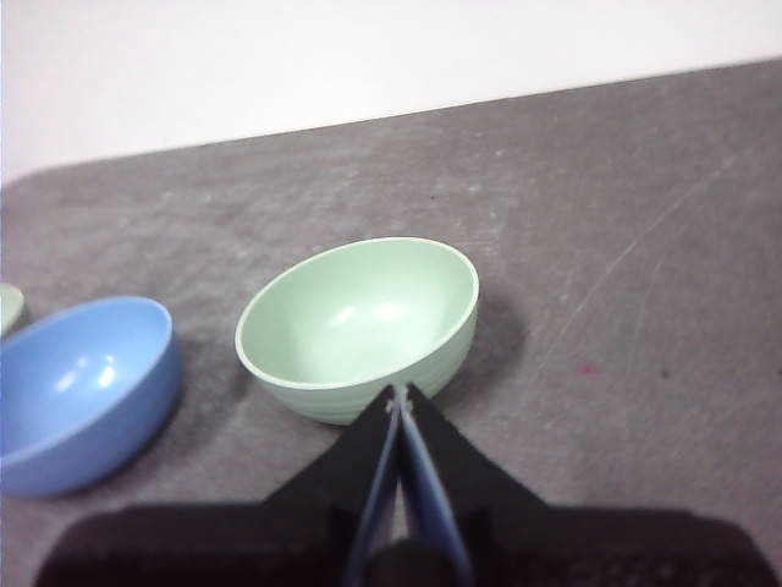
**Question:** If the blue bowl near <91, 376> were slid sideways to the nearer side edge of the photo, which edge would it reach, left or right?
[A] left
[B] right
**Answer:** A

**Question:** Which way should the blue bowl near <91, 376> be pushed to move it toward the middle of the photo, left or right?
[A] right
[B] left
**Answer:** A

